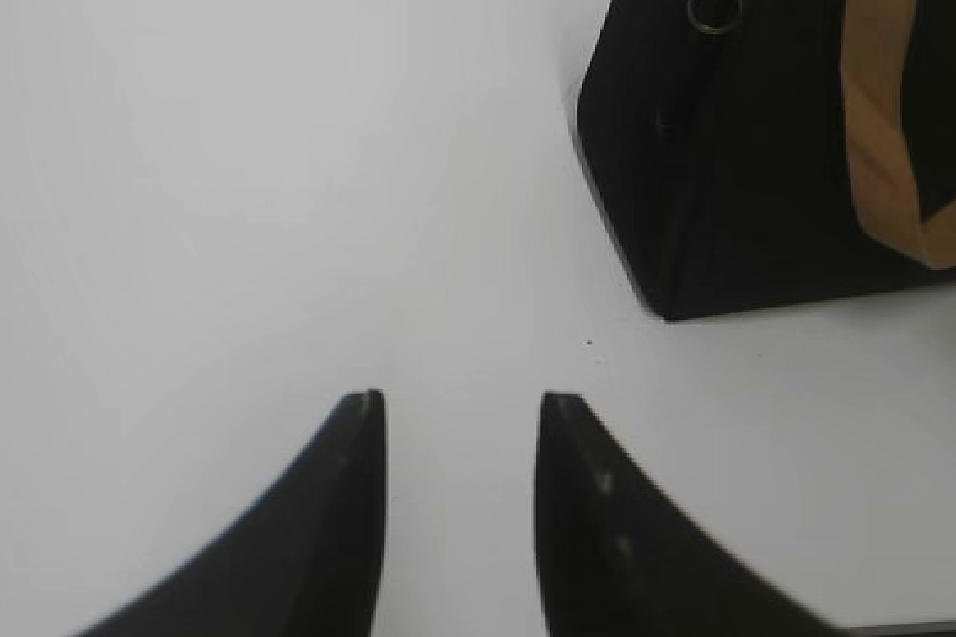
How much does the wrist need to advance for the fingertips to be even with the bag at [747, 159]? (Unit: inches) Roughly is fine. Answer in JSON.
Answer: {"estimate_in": 10}
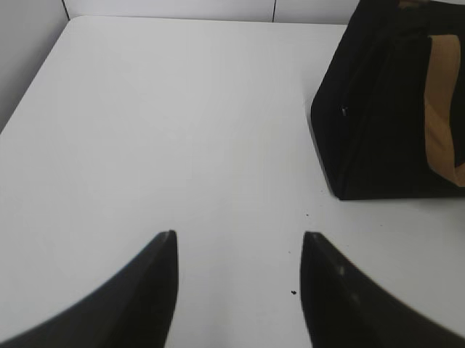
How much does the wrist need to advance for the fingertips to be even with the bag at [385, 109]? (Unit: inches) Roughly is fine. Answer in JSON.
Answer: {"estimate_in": 10}
